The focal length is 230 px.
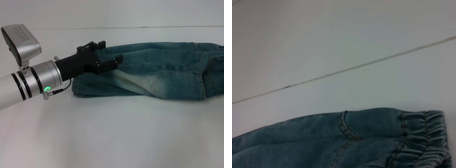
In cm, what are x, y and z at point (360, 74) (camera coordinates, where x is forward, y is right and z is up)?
(36.7, 2.7, 1.5)

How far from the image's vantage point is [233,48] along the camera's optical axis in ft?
2.258

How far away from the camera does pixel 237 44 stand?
691 mm

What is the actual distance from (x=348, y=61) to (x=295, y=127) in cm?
14.8

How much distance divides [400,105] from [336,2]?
37.2cm

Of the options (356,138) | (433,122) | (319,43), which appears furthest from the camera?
(319,43)

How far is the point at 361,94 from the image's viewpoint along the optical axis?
13.39 inches

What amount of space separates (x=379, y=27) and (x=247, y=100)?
11.81 inches

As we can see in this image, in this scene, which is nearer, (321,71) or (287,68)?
(321,71)

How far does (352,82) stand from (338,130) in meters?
0.102

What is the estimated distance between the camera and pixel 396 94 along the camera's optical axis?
12.15 inches

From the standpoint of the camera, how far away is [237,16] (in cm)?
87.0

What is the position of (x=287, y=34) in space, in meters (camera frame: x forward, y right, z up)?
(0.583, -0.142, 0.126)

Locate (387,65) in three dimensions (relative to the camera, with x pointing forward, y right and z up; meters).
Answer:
(0.352, 0.067, 0.028)

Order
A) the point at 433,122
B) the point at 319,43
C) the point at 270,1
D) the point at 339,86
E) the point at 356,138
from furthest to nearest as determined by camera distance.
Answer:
the point at 270,1
the point at 319,43
the point at 339,86
the point at 356,138
the point at 433,122

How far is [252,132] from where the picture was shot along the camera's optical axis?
14.68 inches

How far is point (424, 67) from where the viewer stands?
317mm

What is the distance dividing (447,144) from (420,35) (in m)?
0.189

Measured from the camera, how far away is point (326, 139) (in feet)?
0.947

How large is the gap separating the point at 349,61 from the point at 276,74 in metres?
0.175

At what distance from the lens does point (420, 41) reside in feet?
1.155

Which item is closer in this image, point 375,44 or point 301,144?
point 301,144

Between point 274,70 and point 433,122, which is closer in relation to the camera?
point 433,122
